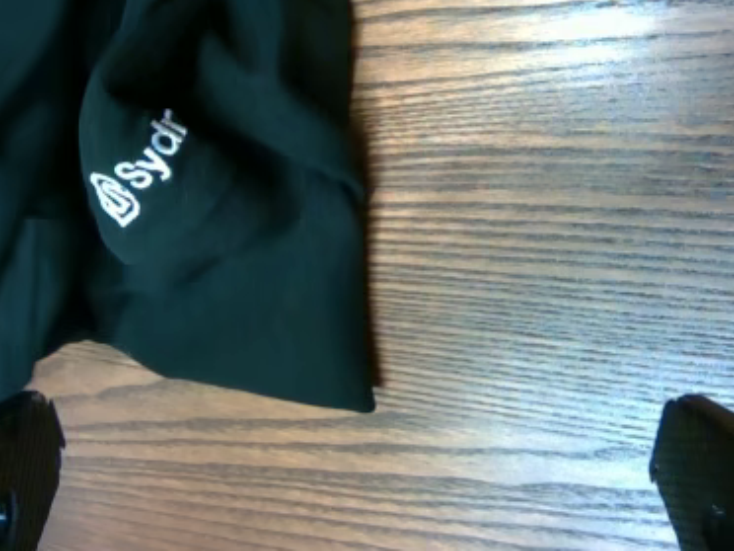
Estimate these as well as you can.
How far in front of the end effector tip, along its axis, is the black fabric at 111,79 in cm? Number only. 11.4
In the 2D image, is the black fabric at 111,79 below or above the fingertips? Above
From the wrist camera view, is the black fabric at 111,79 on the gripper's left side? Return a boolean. True
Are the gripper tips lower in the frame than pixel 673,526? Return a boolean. False
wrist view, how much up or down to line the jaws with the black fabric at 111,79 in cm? up 2.3
